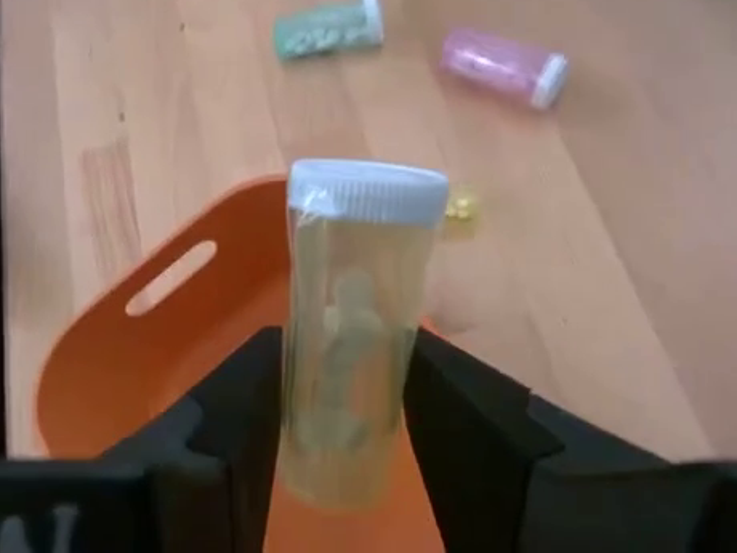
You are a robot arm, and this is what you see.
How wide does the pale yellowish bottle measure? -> 2.4 cm.
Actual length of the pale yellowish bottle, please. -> 6.5 cm.
